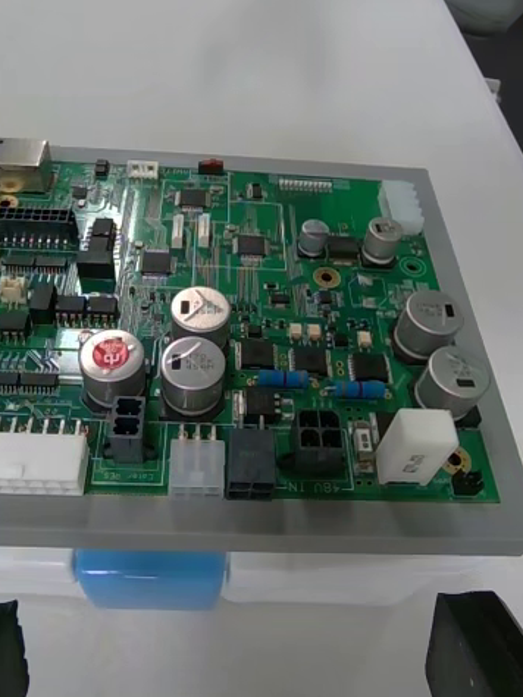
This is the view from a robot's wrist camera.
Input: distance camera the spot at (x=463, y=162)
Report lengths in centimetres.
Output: 52.9 cm
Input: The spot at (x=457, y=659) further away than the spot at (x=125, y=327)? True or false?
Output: False
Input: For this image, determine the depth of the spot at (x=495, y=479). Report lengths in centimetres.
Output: 16.3 cm
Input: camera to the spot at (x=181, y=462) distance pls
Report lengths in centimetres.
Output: 14.7 cm
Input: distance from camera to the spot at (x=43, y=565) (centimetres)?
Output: 18.5 cm
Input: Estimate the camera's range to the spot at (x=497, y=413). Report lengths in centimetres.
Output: 17.6 cm
